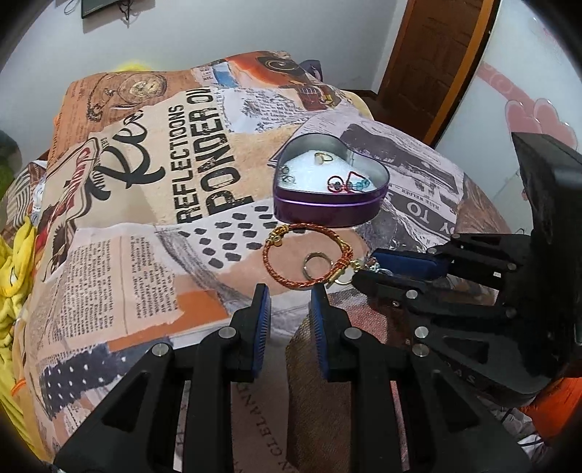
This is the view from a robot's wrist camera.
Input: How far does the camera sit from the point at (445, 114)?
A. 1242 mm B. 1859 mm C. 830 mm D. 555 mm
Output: C. 830 mm
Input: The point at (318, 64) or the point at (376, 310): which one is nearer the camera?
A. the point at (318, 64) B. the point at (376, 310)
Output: B. the point at (376, 310)
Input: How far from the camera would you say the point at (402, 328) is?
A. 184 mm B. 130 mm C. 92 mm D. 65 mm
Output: B. 130 mm
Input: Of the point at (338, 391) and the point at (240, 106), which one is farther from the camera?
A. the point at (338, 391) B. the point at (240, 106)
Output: B. the point at (240, 106)
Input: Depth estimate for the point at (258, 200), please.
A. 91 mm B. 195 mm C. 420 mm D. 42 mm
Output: B. 195 mm
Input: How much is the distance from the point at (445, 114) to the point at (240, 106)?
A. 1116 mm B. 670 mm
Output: A. 1116 mm
